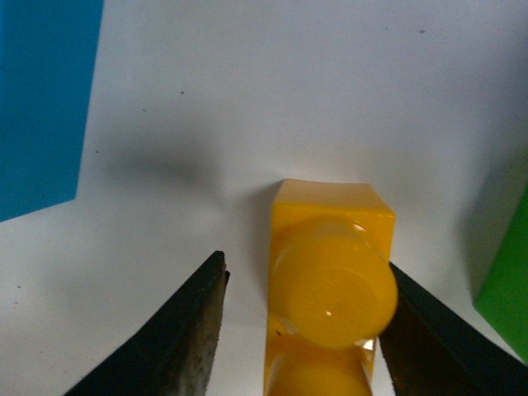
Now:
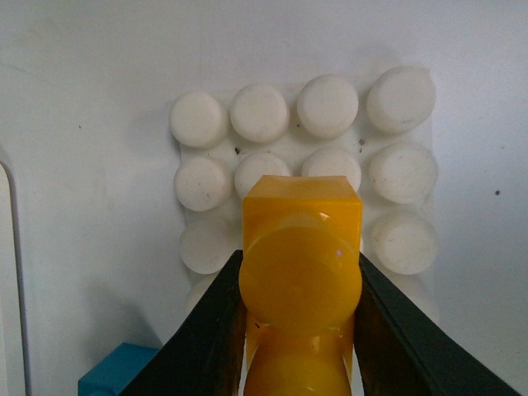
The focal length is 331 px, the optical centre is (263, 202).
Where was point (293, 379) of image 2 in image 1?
moved
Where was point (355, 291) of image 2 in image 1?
on the gripper
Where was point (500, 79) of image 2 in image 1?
out of view
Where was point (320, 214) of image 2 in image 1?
moved
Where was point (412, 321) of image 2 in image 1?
on the gripper
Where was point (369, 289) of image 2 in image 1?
on the gripper
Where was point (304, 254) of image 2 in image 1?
moved
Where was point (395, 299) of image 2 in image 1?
on the gripper
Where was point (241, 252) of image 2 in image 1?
on the gripper
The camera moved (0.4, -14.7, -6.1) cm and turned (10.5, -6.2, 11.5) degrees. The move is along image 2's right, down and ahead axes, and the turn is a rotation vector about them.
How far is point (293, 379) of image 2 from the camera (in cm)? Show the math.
Match in image 1: it moved, so can't triangulate
Depth ~ 6.9 cm
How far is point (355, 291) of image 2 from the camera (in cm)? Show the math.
Match in image 1: it moves with the camera, so can't triangulate
Depth ~ 7.1 cm
